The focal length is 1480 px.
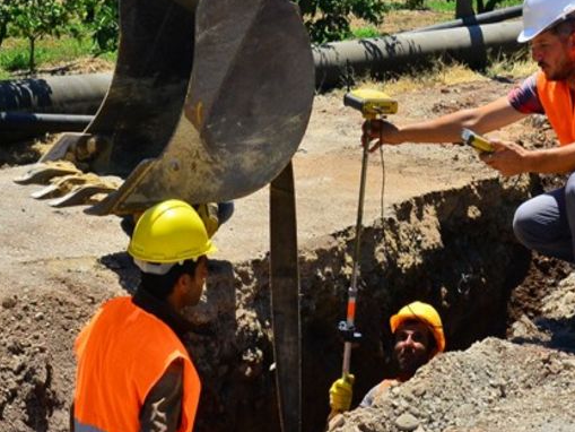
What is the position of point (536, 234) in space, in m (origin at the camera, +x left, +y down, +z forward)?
(-1.19, 0.09, 7.08)

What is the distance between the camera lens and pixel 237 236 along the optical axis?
8263mm

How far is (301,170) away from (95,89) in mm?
2287

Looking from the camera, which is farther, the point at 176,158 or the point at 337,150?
the point at 337,150

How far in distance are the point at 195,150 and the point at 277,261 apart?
3.39 feet

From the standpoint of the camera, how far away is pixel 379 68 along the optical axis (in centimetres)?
1368

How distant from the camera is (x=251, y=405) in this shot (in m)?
8.14

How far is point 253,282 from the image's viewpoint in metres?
7.87

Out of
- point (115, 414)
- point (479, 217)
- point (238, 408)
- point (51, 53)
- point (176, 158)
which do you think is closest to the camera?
point (115, 414)

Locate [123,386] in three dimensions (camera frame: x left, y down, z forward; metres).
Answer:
(0.48, 0.50, 4.39)

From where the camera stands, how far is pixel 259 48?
5915 millimetres

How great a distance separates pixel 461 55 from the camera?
1459 centimetres

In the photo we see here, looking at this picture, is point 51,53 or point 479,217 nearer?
point 479,217

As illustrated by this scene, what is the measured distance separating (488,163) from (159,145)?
1737 millimetres

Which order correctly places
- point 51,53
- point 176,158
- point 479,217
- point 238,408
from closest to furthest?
point 176,158
point 238,408
point 479,217
point 51,53

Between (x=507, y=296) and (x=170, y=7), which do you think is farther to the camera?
(x=507, y=296)

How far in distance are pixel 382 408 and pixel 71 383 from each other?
1.59m

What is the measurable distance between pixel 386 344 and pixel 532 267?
141 cm

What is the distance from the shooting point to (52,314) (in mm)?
7121

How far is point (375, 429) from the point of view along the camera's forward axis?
6087mm

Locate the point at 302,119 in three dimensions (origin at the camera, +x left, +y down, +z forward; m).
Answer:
(-0.06, -0.40, 6.14)

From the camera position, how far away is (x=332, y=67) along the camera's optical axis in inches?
521

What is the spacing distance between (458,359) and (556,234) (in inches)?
35.6
